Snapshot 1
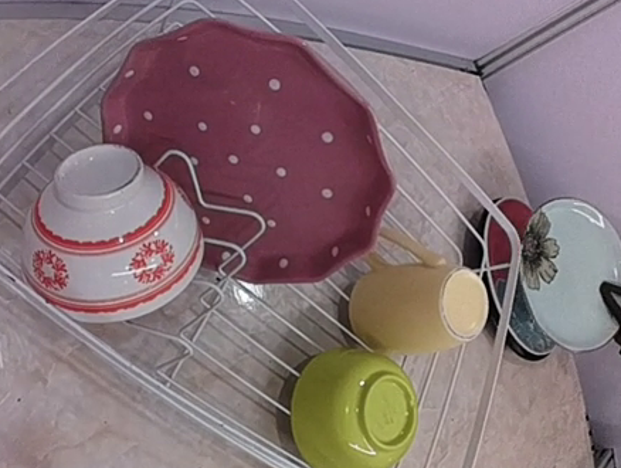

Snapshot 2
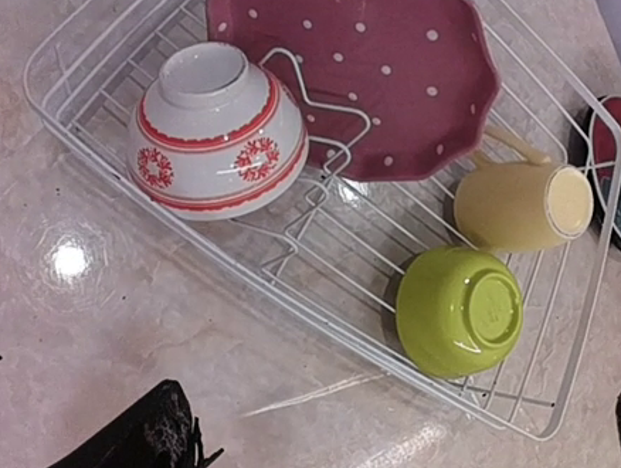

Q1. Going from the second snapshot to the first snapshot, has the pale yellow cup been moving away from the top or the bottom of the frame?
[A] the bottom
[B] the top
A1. B

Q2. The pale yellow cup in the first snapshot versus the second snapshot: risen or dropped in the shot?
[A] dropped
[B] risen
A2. A

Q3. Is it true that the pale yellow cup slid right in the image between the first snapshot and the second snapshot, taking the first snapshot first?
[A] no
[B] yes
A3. B

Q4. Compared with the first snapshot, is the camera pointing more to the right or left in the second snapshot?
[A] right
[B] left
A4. B

